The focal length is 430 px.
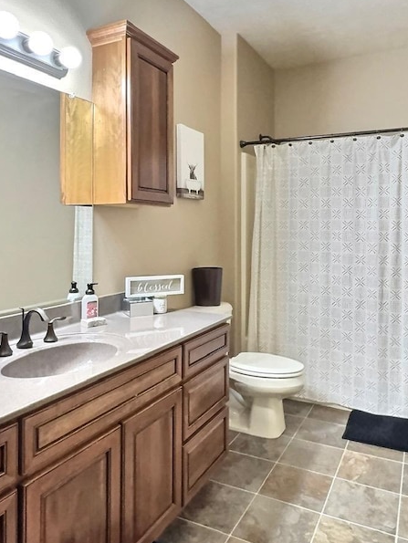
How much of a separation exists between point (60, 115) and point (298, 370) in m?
1.81

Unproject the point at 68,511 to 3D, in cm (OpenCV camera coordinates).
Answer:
(-37, 66, 117)

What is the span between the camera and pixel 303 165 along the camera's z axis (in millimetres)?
3069

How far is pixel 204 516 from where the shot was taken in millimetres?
1850

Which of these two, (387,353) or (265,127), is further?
(265,127)

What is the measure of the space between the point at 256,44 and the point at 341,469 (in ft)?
9.50

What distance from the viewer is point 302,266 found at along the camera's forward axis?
10.1 ft

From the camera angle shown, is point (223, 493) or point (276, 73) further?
point (276, 73)

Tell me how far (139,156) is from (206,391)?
1.09m

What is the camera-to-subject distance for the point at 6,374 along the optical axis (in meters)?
1.36

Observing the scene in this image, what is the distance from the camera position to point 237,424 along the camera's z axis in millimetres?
2713

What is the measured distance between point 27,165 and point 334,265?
206cm

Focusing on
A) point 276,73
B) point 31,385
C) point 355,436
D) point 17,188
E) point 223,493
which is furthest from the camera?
point 276,73

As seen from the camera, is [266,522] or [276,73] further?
[276,73]

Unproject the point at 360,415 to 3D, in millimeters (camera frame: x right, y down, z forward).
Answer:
(1057, 973, 2866)

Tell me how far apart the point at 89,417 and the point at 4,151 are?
3.42ft

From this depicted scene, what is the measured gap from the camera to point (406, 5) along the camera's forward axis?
267cm

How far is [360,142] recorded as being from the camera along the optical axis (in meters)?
2.89

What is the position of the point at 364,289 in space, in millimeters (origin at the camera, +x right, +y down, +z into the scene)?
(1079, 126, 2894)

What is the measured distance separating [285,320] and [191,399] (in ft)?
4.86

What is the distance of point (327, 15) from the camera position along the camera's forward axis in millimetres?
2814

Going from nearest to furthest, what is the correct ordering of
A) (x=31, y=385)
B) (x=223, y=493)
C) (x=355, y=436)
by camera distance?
(x=31, y=385), (x=223, y=493), (x=355, y=436)

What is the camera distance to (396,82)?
3.26 m
